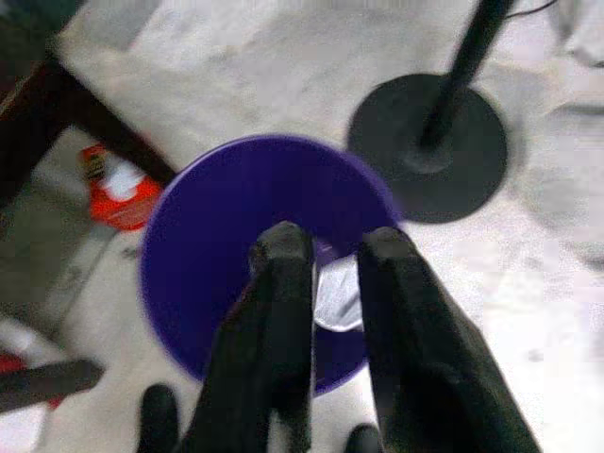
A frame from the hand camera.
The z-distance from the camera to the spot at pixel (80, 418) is 62 cm.
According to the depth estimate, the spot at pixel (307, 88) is 72 cm from the camera.
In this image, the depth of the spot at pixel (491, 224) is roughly 63 cm.
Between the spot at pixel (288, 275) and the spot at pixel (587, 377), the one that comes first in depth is the spot at pixel (288, 275).
